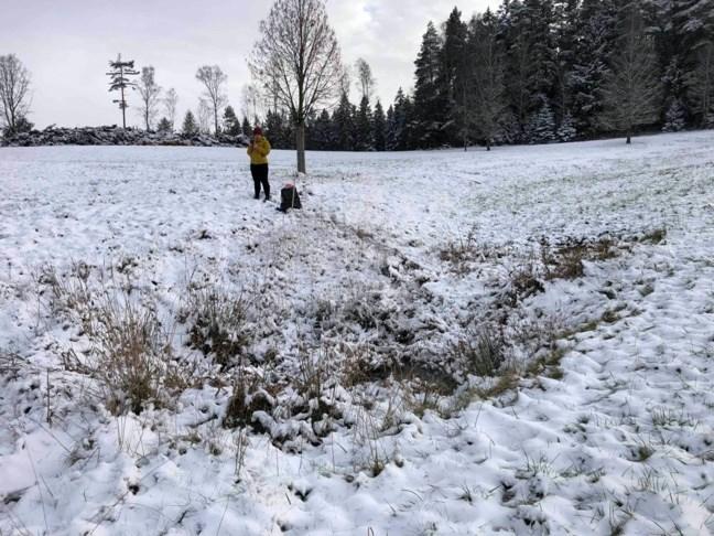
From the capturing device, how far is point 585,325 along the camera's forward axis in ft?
18.8

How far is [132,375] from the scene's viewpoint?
427 centimetres

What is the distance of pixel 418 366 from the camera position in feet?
20.0

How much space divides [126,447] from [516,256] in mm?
8438

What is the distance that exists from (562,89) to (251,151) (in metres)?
41.9

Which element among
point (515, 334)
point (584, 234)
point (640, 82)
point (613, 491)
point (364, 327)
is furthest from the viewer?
point (640, 82)

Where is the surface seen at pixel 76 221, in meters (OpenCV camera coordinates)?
(-6.30, -1.05, 9.16)

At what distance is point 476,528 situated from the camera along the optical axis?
2.67m

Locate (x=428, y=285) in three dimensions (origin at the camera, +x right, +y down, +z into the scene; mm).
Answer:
(1485, 357, 8523)

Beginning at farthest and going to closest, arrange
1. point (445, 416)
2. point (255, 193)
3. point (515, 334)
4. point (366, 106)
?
1. point (366, 106)
2. point (255, 193)
3. point (515, 334)
4. point (445, 416)

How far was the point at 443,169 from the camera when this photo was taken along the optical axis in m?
21.3

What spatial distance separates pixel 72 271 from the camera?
6992 millimetres

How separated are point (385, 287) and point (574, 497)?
19.1ft

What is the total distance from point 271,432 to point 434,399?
6.08 feet

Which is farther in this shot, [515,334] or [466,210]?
[466,210]

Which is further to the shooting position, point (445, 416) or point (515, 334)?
point (515, 334)

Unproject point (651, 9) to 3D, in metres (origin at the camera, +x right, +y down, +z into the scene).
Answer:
(30.51, -26.74, 42.22)

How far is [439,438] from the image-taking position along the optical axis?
12.3 feet

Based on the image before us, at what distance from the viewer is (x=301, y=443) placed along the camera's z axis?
3.87 metres

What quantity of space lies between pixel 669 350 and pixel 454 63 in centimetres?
4549

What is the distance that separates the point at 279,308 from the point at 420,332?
8.45 ft

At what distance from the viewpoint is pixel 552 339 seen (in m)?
5.57

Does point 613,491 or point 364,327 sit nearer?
point 613,491
